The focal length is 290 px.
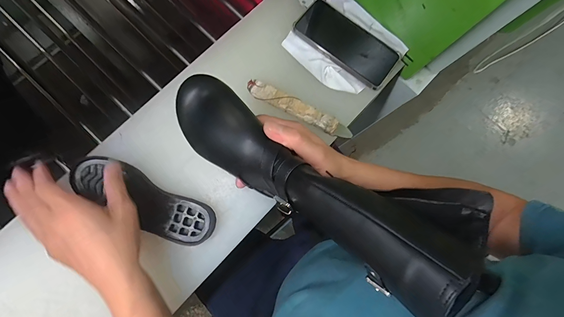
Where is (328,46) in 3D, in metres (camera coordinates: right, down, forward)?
(0.090, -0.214, 0.558)

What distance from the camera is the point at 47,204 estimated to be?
0.31 metres

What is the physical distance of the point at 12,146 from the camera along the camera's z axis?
0.44 meters

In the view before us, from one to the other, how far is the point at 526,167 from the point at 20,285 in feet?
5.95

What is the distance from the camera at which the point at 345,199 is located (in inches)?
9.32

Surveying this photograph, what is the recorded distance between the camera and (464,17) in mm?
349

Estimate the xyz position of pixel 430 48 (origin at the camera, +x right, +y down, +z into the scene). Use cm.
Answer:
(21.5, -15.9, 42.1)

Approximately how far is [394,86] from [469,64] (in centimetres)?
115.7

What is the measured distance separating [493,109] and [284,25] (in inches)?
50.64

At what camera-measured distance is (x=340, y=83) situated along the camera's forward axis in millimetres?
445

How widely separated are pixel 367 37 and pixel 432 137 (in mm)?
1030

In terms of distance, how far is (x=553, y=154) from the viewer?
1.36 m

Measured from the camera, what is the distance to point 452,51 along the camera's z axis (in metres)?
0.45

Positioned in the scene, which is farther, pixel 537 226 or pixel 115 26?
pixel 115 26

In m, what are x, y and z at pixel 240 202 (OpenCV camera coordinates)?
(-0.060, 0.063, 0.416)

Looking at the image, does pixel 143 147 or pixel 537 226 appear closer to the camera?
pixel 537 226

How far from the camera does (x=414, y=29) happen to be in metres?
0.41

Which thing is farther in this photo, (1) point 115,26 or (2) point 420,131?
(2) point 420,131

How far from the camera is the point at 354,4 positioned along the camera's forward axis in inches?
17.63

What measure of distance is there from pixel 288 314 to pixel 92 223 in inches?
9.78

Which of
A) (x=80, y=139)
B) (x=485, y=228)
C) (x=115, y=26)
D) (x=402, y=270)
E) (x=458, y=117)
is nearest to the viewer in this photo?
(x=402, y=270)

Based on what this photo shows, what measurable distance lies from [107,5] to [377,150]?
105.3cm

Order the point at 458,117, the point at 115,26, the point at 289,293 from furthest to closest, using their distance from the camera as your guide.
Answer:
the point at 458,117 > the point at 115,26 > the point at 289,293
